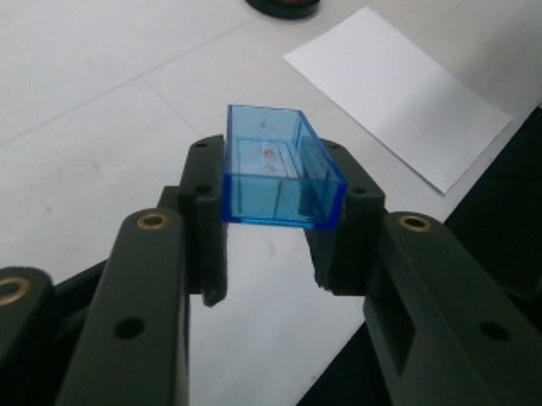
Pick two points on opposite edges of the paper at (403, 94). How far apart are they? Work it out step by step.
Real size ≈ 14.5 cm
Edges: (328, 31), (476, 155)
Size in the image = √((476 − 328)² + (155 − 31)²) = 193 px
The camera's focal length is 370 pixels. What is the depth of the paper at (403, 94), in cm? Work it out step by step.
Depth = focal length × real size ÷ size in the image = 370 × 14.5 ÷ 193 = 27.8 cm
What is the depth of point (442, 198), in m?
0.233
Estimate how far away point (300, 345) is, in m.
0.176
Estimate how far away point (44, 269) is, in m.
0.173
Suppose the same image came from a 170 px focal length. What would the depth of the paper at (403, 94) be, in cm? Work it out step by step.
Depth = focal length × real size ÷ size in the image = 170 × 14.5 ÷ 193 = 12.8 cm
